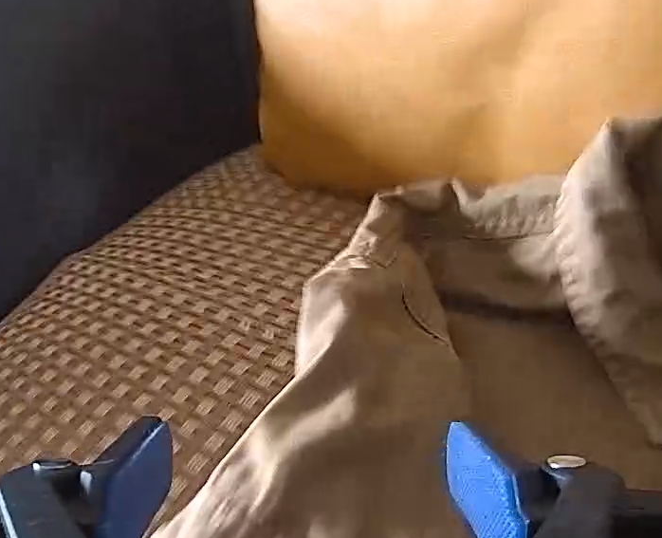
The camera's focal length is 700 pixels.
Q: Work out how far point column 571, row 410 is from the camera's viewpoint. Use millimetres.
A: 278
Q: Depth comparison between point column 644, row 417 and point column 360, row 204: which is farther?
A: point column 360, row 204
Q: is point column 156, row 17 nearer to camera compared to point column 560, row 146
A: no
